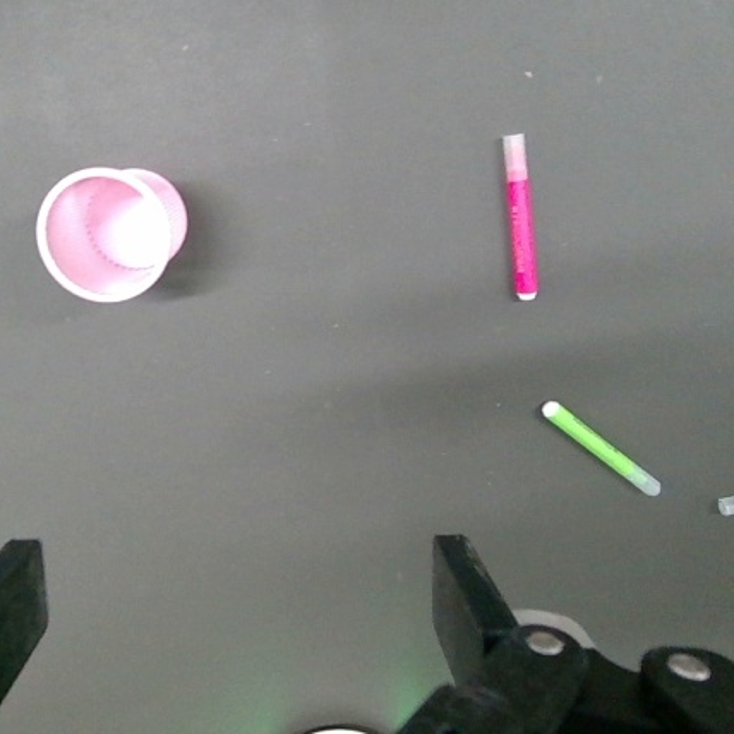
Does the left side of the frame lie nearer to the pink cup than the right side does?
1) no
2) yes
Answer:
2
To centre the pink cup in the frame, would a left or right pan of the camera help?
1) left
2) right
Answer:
1
